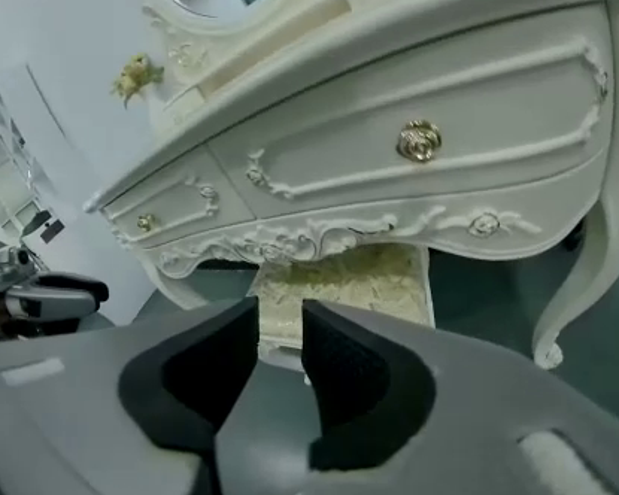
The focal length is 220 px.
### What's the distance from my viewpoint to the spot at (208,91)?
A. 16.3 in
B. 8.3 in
A. 16.3 in

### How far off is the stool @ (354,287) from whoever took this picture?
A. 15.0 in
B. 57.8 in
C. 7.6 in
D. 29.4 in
A. 15.0 in

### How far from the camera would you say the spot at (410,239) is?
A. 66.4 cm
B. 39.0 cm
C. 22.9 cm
C. 22.9 cm

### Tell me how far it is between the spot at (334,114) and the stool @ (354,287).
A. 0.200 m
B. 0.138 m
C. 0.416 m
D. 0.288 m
D. 0.288 m

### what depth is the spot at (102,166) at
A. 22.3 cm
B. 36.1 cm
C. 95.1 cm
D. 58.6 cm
C. 95.1 cm

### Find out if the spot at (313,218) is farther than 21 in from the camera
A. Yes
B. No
B. No

